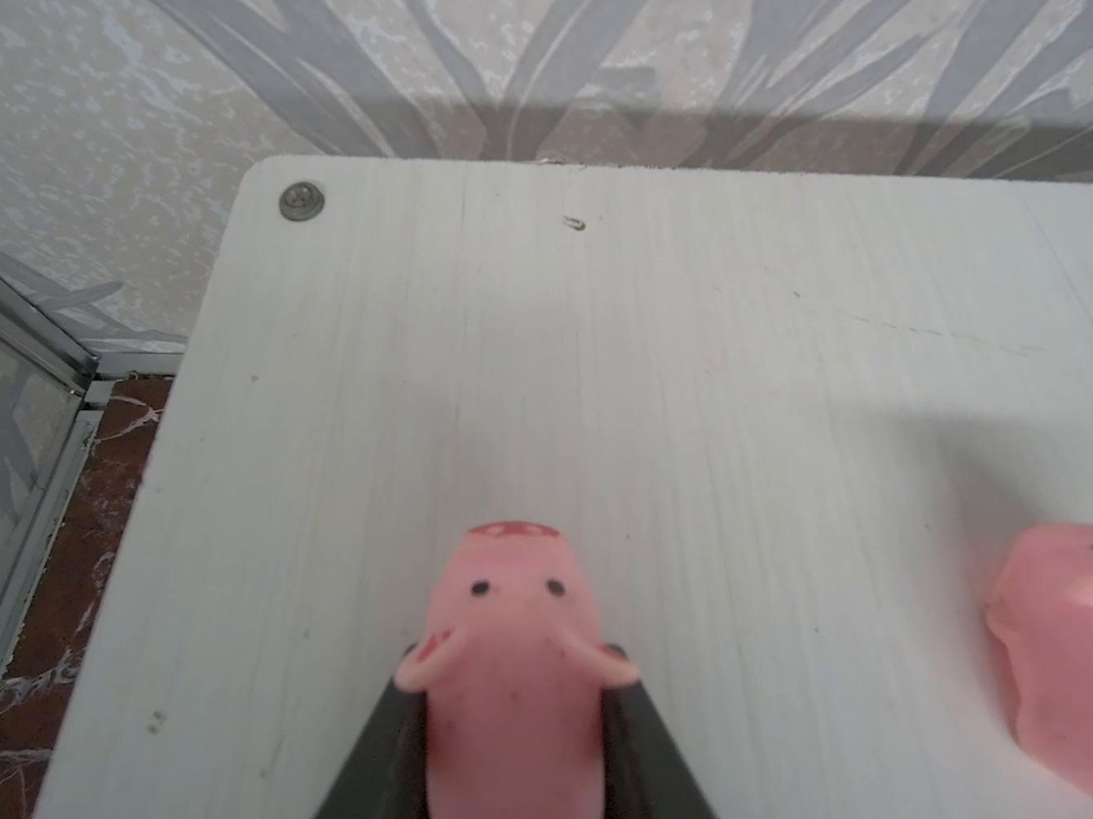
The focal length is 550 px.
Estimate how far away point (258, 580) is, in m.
0.111
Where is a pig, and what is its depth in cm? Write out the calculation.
Location: (514, 666)
Edge pixels: (399, 689), (605, 689)
Span in pixels = 605 - 399 = 206 px
True span: about 3.0 cm
Distance from the camera = focal length * true span / span in pixels = 550 * 3.0 / 206 = 8.0 cm
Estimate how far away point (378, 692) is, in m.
0.103
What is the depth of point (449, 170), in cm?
16.5
